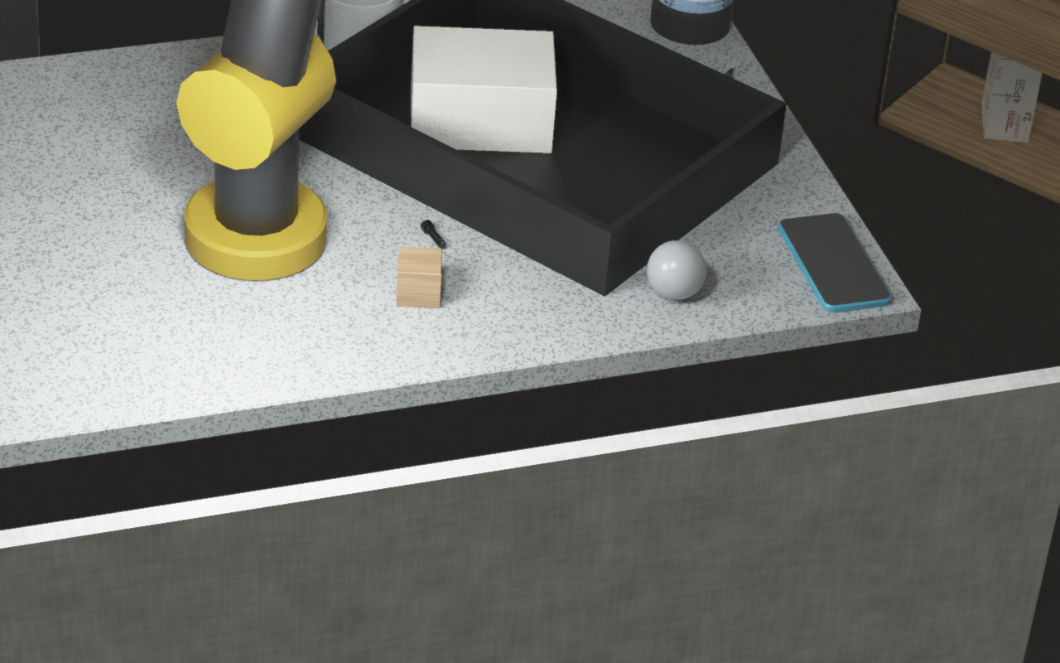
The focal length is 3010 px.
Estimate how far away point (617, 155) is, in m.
3.07
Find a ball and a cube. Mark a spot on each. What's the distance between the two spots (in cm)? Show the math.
Ball: at (676, 269), depth ≈ 285.4 cm
Cube: at (419, 277), depth ≈ 283.4 cm
Offset in the image plane ≈ 24.3 cm
Depth offset = 285.4 − 283.4 = 2.0 cm
Total distance = √(offset in the image plane² + depth offset²) = √(24.3² + 2.0²) = 24.4 cm
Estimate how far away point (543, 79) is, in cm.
303.1
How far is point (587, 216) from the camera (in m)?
2.86
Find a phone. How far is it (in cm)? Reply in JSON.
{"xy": [834, 263], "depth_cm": 294.1}
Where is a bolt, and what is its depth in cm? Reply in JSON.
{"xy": [432, 233], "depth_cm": 293.6}
